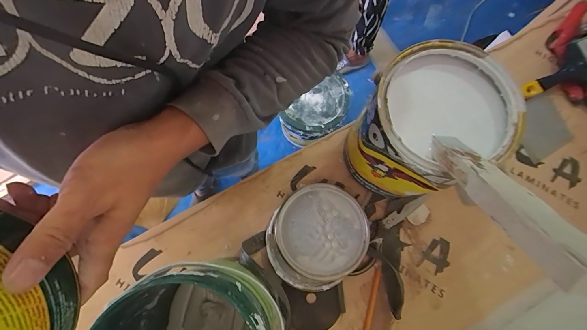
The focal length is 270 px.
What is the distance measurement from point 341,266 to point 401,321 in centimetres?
13.7

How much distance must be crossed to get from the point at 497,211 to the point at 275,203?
0.335m

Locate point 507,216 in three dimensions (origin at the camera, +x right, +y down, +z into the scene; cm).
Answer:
(14.9, 3.6, 19.0)

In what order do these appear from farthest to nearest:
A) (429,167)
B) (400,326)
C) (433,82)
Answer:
(400,326), (433,82), (429,167)

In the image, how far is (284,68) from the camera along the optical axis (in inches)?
10.92

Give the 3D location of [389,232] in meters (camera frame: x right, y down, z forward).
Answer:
(0.164, 0.115, 0.466)

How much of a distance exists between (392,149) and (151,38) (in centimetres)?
24.6

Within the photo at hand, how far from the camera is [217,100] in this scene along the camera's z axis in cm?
24.5

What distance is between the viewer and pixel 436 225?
0.474 meters

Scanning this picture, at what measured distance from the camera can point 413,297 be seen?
44.7 centimetres

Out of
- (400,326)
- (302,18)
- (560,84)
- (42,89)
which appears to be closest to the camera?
(42,89)

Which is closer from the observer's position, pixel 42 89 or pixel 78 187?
pixel 78 187

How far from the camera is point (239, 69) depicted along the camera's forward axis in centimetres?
26.5

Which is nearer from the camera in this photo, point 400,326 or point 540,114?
point 400,326

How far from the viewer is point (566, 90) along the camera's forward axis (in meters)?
0.502

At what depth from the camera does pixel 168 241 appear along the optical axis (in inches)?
18.13

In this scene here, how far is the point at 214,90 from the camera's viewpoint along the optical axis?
24.6 centimetres

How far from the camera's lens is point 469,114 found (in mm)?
316

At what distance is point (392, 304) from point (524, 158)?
36.6cm

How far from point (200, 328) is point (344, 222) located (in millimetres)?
270

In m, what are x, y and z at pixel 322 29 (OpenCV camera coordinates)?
(0.030, -0.137, 0.276)

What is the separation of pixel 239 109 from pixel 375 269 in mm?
355

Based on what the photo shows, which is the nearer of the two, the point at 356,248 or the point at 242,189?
the point at 356,248
